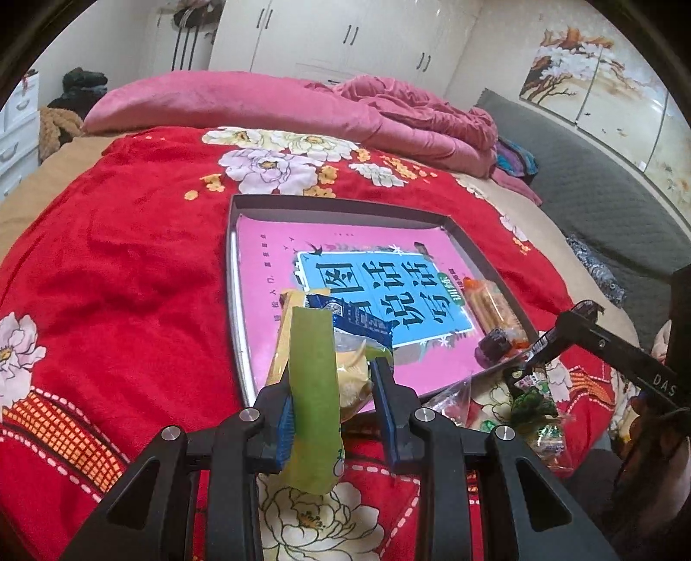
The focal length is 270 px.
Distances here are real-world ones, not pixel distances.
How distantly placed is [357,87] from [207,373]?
1.05 metres

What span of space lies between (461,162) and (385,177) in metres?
0.60

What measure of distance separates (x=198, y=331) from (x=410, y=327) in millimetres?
177

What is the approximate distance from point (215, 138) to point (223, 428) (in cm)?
49.7

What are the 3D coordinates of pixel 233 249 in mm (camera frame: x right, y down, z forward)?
(-95, -41, 221)

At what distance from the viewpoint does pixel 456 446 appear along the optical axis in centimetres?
6.3

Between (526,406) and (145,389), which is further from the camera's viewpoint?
(526,406)

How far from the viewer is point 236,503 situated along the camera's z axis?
44 mm

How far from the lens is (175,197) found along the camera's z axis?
25.6 centimetres

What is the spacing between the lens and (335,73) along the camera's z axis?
6.062 ft

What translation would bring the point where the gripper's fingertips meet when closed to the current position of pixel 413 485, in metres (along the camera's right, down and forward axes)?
(0.049, 0.093, 0.011)

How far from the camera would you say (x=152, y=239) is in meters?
0.20

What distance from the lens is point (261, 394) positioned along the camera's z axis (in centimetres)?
9.2

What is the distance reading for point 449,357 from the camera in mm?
226

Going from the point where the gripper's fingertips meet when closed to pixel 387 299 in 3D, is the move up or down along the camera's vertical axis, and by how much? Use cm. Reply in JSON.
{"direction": "up", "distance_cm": 3.2}

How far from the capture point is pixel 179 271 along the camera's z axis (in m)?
0.19

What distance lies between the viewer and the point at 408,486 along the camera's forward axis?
14.0 cm

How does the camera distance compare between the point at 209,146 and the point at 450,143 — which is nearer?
the point at 209,146

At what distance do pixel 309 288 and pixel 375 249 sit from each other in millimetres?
103

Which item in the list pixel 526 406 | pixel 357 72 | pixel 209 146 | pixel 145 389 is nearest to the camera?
pixel 145 389

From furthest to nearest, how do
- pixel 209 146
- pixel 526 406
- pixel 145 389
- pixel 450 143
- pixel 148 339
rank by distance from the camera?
1. pixel 450 143
2. pixel 209 146
3. pixel 526 406
4. pixel 148 339
5. pixel 145 389

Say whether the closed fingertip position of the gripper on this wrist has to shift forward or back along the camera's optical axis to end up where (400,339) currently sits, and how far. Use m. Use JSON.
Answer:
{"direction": "forward", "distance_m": 0.093}

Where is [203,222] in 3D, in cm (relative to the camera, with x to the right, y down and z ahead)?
(-14.1, -7.5, 24.2)

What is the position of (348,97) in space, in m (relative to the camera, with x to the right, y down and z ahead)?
(0.031, -0.758, 0.811)

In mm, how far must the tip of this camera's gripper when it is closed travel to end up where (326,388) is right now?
44

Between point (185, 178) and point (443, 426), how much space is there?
37.5cm

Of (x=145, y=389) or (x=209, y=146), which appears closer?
(x=145, y=389)
